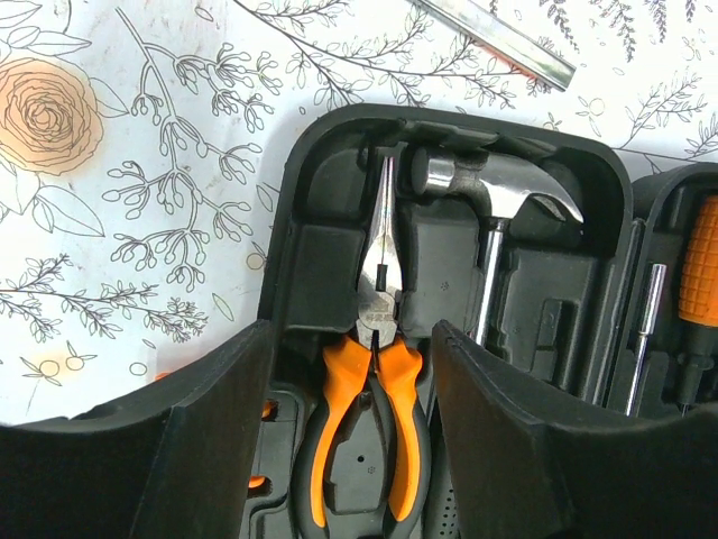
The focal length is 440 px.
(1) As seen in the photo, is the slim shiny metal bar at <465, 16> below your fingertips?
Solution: No.
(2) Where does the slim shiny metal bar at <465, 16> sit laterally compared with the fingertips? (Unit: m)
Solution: Right 0.047m.
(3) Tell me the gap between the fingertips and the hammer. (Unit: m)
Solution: 0.083m.
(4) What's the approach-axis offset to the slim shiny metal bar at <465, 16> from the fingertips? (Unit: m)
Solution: 0.116m.
